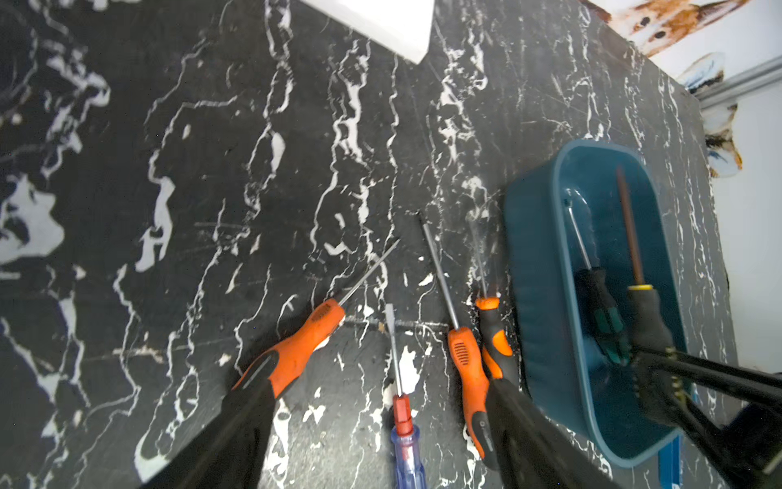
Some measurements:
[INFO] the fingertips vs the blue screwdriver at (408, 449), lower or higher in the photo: Higher
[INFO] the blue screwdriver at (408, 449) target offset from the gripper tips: Right: 2 cm, down: 12 cm, forward: 4 cm
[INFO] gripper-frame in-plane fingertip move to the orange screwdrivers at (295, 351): Left: 5 cm, down: 4 cm
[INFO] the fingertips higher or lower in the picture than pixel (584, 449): Higher
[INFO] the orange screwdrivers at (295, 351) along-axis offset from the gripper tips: 6 cm
